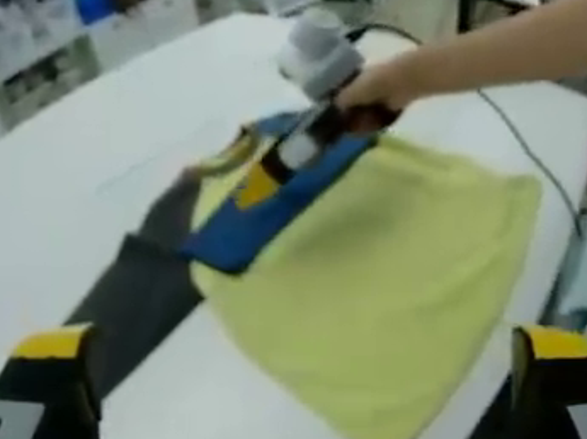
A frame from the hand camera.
The photo places the point at <516, 67> at a depth of 0.260 meters.
The photo places the point at <148, 155> at a depth of 0.564 meters.
The photo places the point at <536, 155> at a depth of 0.423 meters.
The photo places the point at <211, 342> at a depth of 0.323 meters.
The photo places the point at <410, 153> at a depth of 0.461 meters.
The photo places the point at <405, 99> at a depth of 0.330 meters.
The real-world distance between the point at <410, 153> and the point at <516, 67> is approximately 0.211 meters.
